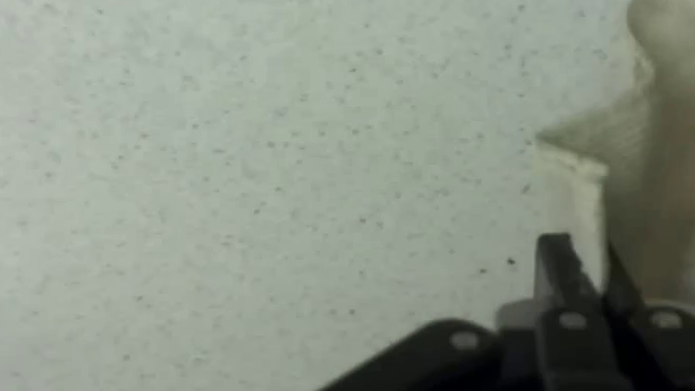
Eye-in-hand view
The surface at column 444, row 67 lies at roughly 277mm from the camera.
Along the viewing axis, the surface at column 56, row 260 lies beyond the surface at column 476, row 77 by 83mm.
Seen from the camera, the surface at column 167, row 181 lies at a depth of 328mm.
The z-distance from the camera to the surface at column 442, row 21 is 273mm.
